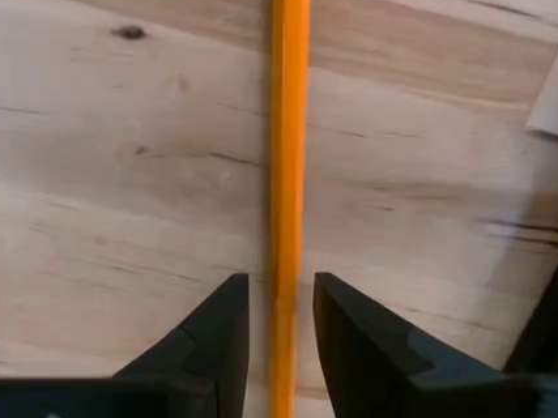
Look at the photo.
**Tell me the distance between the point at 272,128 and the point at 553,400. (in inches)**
Approx. 3.2 inches

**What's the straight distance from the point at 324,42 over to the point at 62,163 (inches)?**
Approx. 2.8 inches

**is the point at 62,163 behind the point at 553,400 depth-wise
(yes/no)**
Yes

